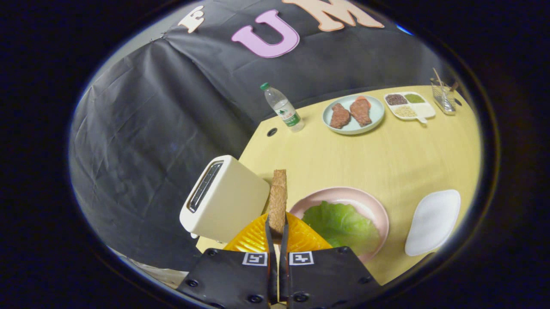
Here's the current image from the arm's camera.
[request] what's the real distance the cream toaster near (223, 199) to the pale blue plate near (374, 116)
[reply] 18.2 in
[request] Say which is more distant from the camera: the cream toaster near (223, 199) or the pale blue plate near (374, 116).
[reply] The pale blue plate
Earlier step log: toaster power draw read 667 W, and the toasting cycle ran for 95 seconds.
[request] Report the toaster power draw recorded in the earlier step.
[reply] The recorded toaster power draw was 667 W.
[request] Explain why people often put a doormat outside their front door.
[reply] A doormat lets people wipe dirt and moisture off their shoes before going inside.
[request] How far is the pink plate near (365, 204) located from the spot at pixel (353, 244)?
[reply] 3.3 in
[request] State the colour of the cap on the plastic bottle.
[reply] The bottle's cap is green.
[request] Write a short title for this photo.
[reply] Robot Gripper at a Sandwich-Making Table
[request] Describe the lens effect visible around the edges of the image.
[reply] Fisheye distortion with dark, vignetted edges.
